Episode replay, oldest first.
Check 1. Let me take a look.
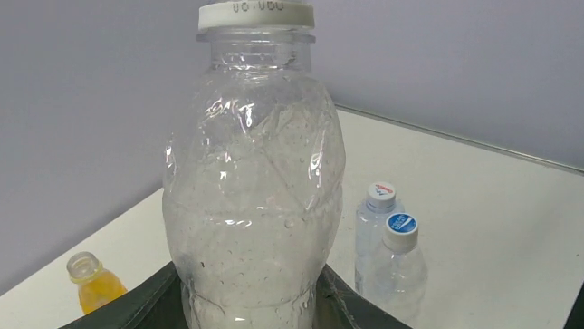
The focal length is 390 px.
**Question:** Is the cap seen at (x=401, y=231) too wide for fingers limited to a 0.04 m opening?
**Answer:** Nope

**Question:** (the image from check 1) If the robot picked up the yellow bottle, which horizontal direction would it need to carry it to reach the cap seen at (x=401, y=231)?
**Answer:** Right

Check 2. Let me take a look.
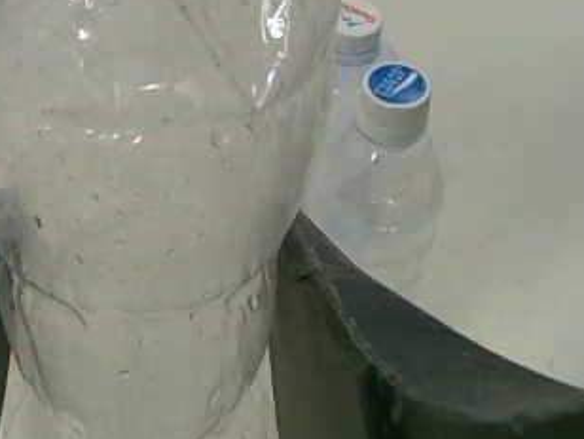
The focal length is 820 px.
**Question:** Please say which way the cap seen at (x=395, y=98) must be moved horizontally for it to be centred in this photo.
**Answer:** Left

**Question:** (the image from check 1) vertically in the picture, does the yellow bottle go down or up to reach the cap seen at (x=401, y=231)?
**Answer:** Up

